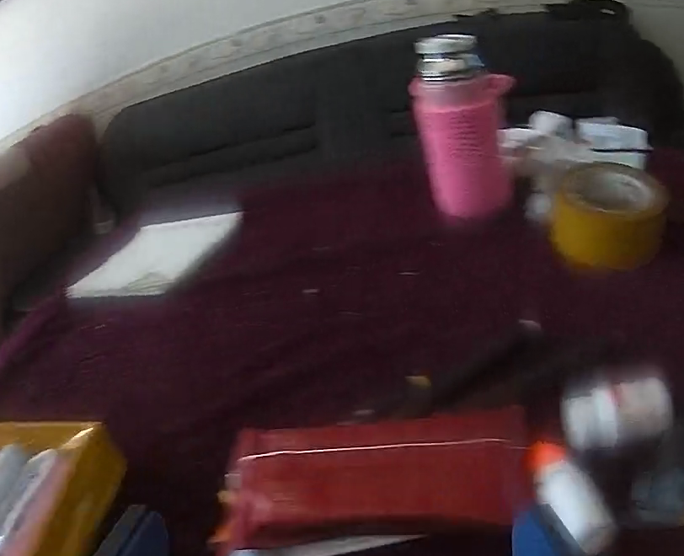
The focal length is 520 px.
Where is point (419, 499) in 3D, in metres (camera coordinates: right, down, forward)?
(0.037, 0.102, 0.224)

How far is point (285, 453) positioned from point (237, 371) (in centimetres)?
14.1

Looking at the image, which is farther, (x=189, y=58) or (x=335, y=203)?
(x=189, y=58)

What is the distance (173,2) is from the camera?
5.044 feet

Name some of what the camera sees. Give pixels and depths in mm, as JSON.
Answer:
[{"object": "red packet", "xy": [382, 473], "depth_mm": 240}]

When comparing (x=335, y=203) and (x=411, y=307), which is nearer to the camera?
(x=411, y=307)

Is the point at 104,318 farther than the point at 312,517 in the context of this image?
Yes

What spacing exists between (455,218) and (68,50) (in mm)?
1806

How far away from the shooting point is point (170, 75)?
66.24 inches

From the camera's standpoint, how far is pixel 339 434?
0.270 metres

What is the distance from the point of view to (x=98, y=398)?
1.354 ft

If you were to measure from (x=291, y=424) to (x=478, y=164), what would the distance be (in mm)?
301

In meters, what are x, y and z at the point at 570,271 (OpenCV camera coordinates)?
(0.188, -0.011, 0.402)

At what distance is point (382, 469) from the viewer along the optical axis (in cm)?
24.2

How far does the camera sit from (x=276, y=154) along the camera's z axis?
1493 millimetres

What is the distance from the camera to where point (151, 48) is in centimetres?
163.4

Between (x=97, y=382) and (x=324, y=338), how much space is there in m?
0.220

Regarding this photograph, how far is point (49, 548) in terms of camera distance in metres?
0.242
